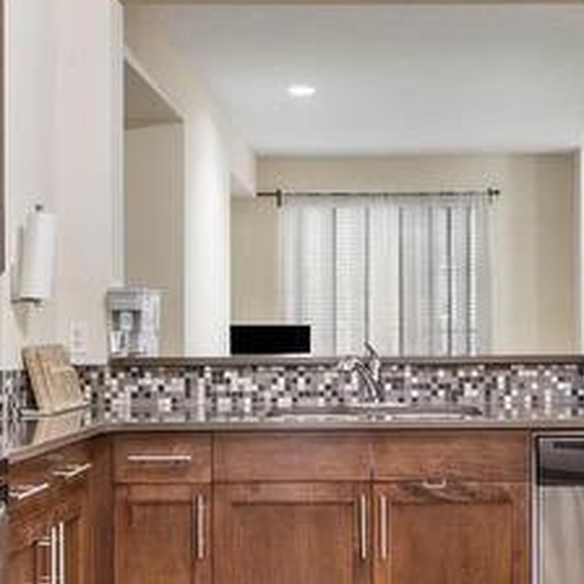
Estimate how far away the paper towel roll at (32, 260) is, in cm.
285.5
